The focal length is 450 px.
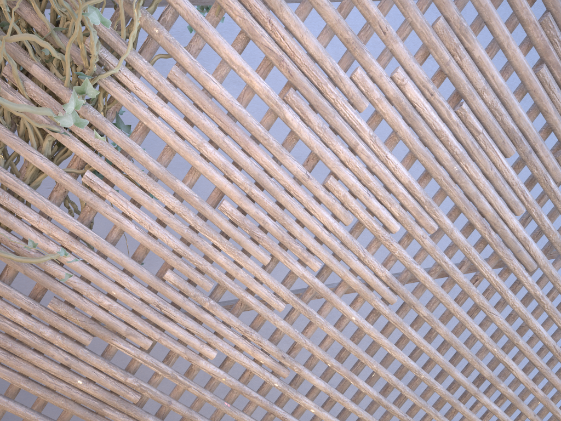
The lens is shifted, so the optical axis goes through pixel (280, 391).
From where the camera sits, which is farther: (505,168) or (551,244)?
(551,244)

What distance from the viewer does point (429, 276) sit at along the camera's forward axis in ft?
4.75

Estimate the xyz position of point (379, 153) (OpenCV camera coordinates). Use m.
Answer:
(0.28, -0.66, 1.26)

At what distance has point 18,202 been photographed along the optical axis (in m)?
1.07

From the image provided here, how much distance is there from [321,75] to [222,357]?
1803mm

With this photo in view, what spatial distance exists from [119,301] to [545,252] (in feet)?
6.83

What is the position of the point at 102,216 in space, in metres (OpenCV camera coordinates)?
(-0.93, -0.92, 2.36)

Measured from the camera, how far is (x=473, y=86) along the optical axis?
126 centimetres

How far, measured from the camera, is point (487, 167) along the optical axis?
1355 millimetres

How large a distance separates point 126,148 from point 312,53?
1.70 feet

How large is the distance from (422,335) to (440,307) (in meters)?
0.20

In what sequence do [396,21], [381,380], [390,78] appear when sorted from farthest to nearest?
[381,380], [396,21], [390,78]

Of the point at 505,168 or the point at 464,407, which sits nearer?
the point at 505,168

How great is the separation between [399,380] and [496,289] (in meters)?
0.45

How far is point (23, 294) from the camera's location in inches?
45.6

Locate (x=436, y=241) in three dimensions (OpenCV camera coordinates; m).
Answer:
(0.51, -0.49, 1.46)

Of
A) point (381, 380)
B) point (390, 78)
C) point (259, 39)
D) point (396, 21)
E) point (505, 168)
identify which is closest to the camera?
point (259, 39)

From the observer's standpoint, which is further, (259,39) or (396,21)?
(396,21)

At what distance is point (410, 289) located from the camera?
2804mm

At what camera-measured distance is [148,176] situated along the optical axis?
1.13 meters

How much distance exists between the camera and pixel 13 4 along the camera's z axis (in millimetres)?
937

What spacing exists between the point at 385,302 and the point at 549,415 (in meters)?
2.57

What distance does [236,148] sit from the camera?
45.4 inches
